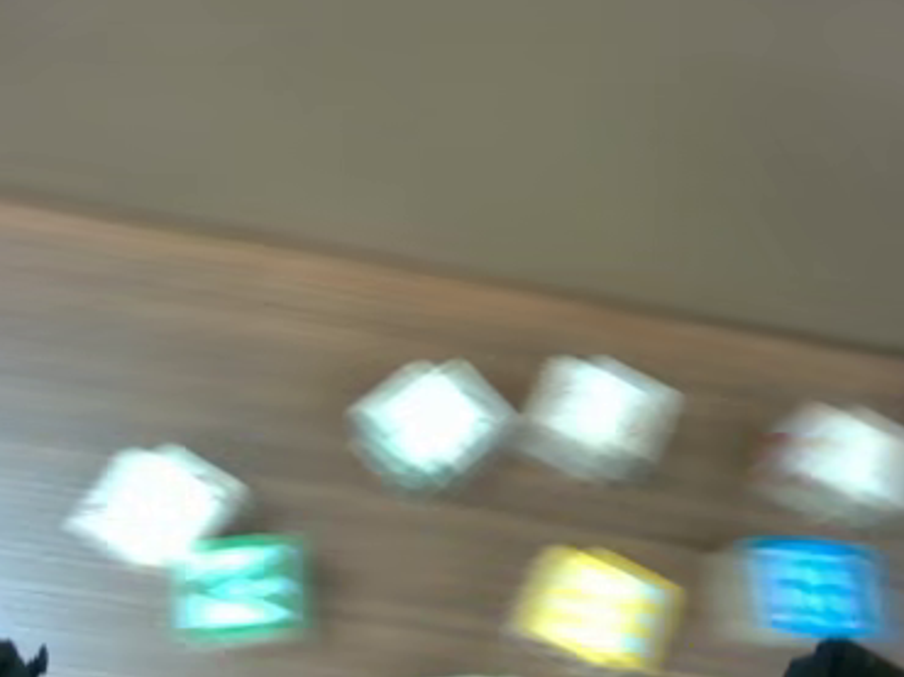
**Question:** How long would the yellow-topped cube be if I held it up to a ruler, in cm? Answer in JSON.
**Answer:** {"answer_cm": 5.5}

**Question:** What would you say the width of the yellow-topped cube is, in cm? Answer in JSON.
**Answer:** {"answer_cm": 3.6}

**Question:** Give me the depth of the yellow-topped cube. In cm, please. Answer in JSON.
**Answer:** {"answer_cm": 25.6}

